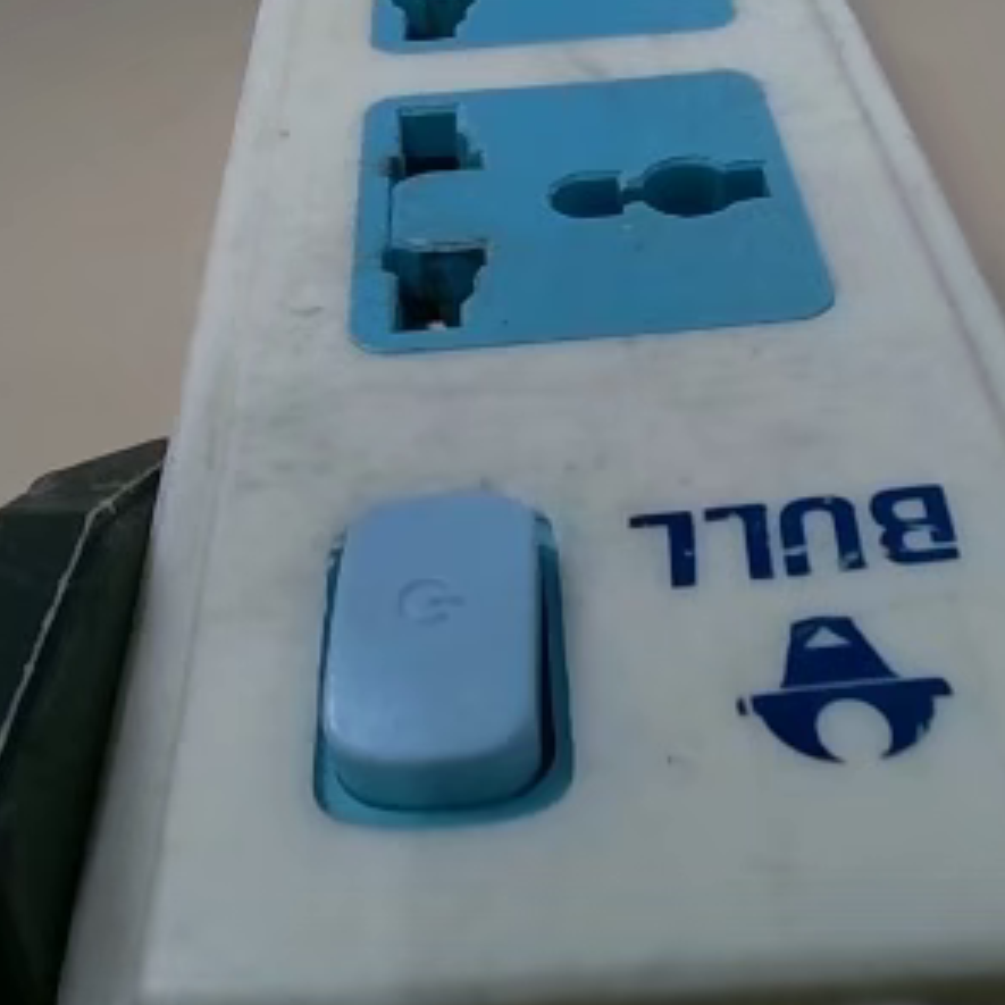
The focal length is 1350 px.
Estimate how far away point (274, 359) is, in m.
0.087
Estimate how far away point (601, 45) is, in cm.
11.5
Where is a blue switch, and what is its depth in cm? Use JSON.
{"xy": [434, 625], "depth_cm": 6.7}
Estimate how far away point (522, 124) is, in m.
0.106
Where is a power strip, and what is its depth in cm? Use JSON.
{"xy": [618, 444], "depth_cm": 8.0}
